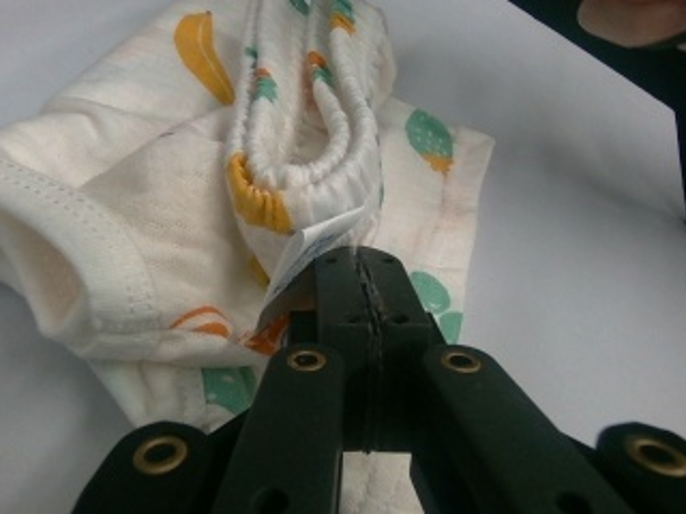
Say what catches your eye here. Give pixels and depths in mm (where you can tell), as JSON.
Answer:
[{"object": "small white tag", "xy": [314, 245]}, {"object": "ribbed elastic band", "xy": [320, 118]}, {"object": "cloth", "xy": [181, 215], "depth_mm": 94}]

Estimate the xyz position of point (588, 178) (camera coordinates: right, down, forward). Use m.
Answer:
(0.127, -0.041, 0.249)

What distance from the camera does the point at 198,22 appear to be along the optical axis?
150 millimetres

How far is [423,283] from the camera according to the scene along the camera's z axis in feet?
0.507

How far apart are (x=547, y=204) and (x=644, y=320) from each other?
6.2 cm

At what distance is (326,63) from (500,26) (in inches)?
9.90

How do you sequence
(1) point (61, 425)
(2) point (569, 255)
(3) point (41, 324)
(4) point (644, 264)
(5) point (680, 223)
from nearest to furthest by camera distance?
(3) point (41, 324) → (1) point (61, 425) → (2) point (569, 255) → (4) point (644, 264) → (5) point (680, 223)

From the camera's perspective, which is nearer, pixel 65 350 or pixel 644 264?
pixel 65 350

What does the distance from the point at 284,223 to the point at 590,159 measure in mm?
234

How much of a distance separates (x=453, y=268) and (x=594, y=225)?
102 mm

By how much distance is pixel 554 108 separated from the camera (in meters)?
0.279

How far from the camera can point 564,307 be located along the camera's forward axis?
184 mm

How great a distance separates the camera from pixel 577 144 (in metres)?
0.266

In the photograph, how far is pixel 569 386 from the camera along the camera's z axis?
0.162 metres

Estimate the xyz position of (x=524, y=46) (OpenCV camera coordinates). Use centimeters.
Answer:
(11.8, -13.9, 31.2)

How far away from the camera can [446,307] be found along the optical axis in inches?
6.07

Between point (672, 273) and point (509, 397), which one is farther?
point (672, 273)

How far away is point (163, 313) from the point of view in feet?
0.271
